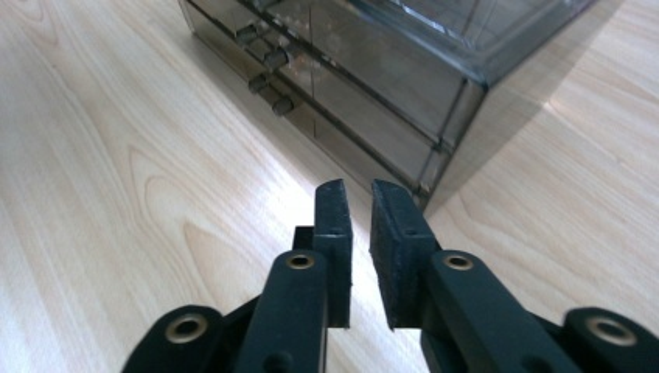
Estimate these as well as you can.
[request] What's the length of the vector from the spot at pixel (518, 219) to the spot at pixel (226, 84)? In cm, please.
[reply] 20.8 cm.
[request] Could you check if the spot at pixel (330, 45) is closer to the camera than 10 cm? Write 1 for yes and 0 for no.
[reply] 0
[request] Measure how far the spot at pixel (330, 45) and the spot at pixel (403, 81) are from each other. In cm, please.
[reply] 3.9 cm.
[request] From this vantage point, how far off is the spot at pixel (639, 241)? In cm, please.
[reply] 17.7 cm.
